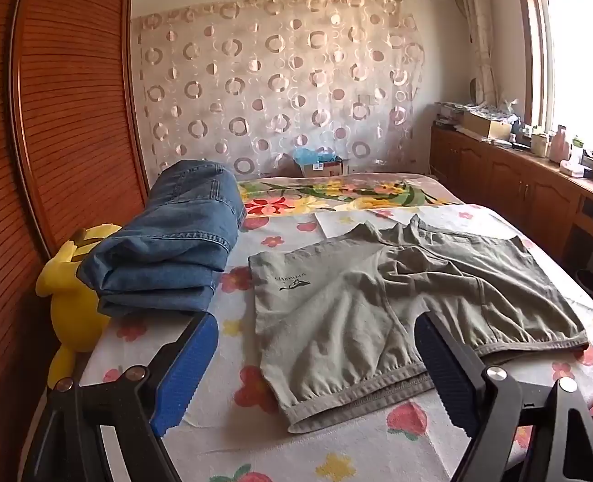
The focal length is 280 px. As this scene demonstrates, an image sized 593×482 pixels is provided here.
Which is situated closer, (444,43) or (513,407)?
(513,407)

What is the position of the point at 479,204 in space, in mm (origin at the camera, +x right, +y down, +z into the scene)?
(1214, -252, 1589)

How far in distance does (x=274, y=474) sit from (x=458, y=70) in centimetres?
259.9

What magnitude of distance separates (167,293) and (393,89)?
7.080ft

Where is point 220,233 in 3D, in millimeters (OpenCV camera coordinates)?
(-86, -9, 314)

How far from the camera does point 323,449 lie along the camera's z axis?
16.7cm

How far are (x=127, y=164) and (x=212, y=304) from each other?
100.4cm

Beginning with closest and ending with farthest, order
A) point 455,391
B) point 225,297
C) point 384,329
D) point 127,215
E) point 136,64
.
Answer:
1. point 455,391
2. point 384,329
3. point 225,297
4. point 127,215
5. point 136,64

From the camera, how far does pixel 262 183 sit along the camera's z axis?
4.725ft

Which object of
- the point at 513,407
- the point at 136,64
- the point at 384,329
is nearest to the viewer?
the point at 513,407

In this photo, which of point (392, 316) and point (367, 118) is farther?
point (367, 118)

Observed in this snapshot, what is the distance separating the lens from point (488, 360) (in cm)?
20.7

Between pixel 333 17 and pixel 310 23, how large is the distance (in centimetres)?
17.5

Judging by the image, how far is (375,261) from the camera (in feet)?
1.178

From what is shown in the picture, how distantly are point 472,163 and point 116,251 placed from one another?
1.998 metres

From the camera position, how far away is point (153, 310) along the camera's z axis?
30.8 centimetres

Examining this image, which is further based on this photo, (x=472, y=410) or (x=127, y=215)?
(x=127, y=215)

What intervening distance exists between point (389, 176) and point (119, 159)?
1.350 meters

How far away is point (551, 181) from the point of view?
0.955 m

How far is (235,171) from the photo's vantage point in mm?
2083

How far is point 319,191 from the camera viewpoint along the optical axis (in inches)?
52.70

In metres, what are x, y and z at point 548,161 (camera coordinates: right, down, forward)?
(1.416, -0.464, 1.080)

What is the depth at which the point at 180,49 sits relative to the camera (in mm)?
1597
